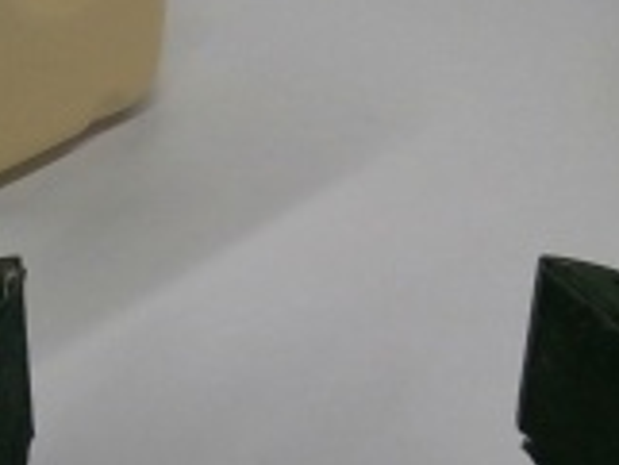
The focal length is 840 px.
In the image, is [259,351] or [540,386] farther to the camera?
[259,351]

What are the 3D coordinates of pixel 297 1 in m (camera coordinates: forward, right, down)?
(0.296, -0.005, -0.078)

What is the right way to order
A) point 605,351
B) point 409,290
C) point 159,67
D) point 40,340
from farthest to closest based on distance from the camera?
point 159,67
point 409,290
point 40,340
point 605,351

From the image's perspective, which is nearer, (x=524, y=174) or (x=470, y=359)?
(x=470, y=359)

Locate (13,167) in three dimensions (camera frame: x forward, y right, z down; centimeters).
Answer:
(21.4, -7.8, -1.7)

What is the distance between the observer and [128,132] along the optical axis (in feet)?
0.78

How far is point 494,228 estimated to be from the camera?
0.776ft

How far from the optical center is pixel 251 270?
21.2cm

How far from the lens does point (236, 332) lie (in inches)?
7.80

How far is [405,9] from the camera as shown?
303mm

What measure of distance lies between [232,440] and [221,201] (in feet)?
0.24

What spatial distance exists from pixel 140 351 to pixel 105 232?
38mm

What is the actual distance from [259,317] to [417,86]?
0.11 metres

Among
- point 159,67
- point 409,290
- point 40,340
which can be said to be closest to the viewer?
point 40,340

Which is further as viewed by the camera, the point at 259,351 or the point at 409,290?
the point at 409,290

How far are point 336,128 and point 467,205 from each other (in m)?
0.04

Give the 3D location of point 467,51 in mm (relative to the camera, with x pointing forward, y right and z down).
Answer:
(291, 51, -59)

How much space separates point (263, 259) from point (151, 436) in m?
0.06

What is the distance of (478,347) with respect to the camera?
0.21m

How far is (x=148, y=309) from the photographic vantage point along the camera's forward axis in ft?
0.65

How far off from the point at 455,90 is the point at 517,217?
5.5 cm

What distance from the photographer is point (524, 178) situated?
0.25 metres

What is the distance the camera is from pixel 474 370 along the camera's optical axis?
202mm
